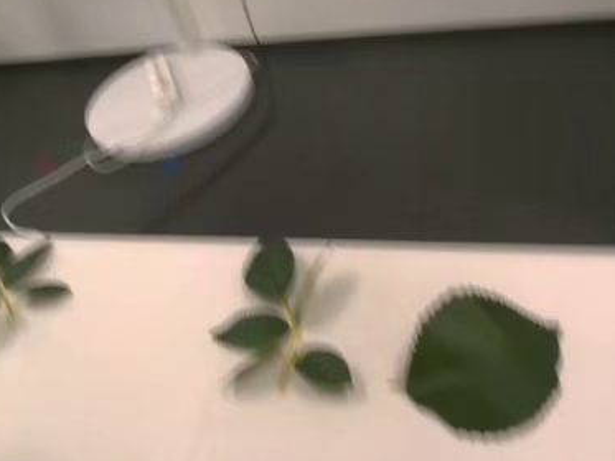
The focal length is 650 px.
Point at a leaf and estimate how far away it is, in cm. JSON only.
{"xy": [469, 363], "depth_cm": 39.2}
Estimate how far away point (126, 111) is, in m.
2.044
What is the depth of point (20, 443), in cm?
44.6
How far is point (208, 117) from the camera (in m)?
1.914
